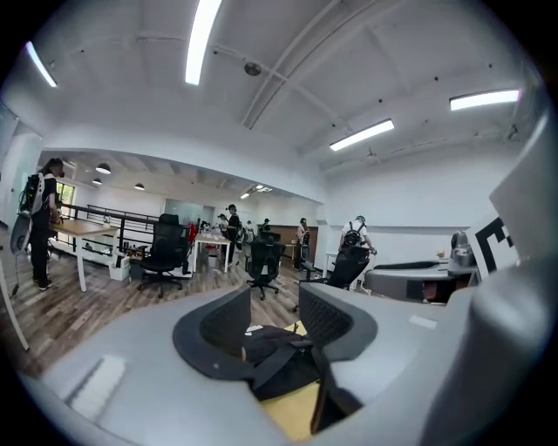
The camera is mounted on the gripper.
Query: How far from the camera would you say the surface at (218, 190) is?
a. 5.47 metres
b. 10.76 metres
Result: a
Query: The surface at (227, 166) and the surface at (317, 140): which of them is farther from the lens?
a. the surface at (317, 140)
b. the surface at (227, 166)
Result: a
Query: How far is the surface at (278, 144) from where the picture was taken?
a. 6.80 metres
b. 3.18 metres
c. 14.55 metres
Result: b
